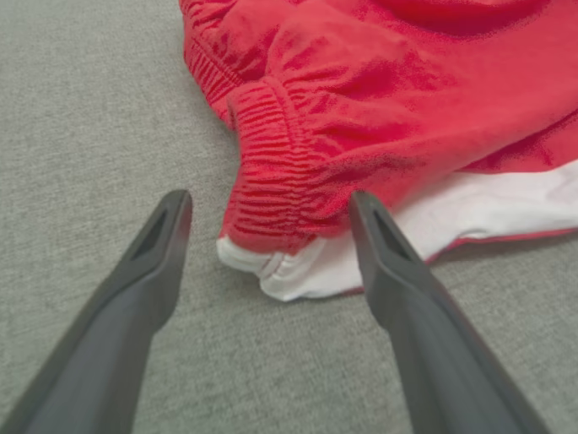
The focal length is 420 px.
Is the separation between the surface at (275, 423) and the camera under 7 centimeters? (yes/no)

no

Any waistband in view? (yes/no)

yes

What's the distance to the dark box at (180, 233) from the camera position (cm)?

no dark box visible

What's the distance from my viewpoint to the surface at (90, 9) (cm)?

approx. 25.8 centimeters

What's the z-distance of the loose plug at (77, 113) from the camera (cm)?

no loose plug in view

